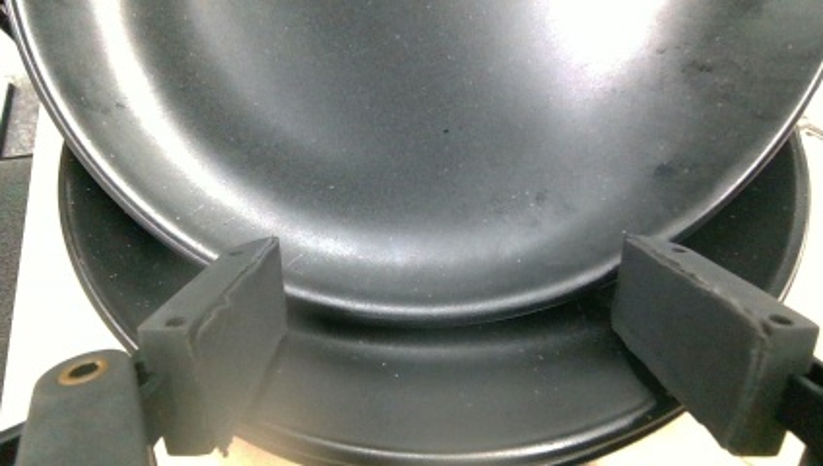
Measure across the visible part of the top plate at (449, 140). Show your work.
Real size ~ 15.3 cm
Edges: (84, 162), (763, 162)
Apparent size = 763 - 84 = 679 px
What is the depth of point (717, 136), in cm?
9.9
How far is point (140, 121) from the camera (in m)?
0.102
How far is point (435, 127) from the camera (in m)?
0.113
